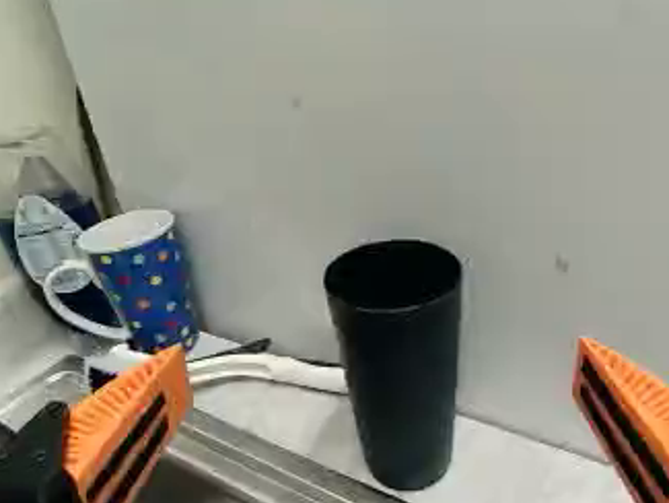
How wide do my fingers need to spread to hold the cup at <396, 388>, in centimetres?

7.6 centimetres

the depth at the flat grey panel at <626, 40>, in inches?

10.1 inches

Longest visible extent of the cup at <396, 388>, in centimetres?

18.7 centimetres

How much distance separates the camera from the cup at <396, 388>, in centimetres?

31.7 centimetres

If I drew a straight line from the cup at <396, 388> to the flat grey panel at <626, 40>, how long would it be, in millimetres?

240 millimetres

